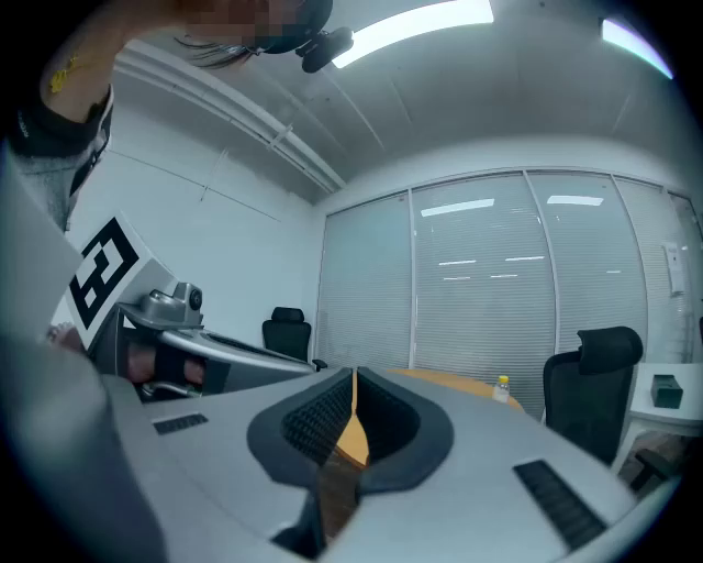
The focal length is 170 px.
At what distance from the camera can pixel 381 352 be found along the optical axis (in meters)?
1.373

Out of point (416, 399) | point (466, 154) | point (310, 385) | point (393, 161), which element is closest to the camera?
point (416, 399)

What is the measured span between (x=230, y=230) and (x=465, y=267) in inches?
83.13

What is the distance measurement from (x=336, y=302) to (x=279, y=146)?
1767mm

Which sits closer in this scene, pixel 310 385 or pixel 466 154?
pixel 310 385

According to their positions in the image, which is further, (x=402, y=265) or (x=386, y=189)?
(x=386, y=189)

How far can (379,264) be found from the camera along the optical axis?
156.0 centimetres

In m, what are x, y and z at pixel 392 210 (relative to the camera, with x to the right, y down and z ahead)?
(0.396, -0.747, 1.590)

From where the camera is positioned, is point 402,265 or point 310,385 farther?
point 402,265

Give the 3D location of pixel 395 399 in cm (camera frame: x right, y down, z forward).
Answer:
(2.0, 5.4, 6.7)

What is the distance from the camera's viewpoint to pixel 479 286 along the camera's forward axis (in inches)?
41.75

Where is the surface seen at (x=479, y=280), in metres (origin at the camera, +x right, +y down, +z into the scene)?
(0.941, -0.018, 1.067)

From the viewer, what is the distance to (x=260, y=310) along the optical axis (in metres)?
1.553

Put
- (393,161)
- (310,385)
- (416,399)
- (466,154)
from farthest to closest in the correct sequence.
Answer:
(393,161) > (466,154) > (310,385) > (416,399)

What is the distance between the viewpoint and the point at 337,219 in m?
1.975

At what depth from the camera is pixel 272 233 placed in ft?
5.656

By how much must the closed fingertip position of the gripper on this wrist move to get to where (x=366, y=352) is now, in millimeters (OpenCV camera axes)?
(119, 581, 1339)

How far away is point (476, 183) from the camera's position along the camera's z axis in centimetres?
116.9

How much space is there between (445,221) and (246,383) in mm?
1598

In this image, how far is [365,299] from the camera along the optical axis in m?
1.564

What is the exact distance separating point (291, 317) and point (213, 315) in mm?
767

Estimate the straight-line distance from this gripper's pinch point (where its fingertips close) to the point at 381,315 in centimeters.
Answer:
138.3

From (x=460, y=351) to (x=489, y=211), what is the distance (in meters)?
1.149

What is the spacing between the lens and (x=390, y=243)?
153.8cm

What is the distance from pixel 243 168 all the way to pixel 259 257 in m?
1.049

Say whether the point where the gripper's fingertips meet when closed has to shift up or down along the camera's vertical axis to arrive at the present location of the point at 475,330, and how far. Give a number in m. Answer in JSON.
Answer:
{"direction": "down", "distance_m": 0.290}

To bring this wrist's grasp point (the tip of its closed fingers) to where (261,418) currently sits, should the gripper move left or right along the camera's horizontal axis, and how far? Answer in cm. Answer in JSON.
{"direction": "left", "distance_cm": 2.7}
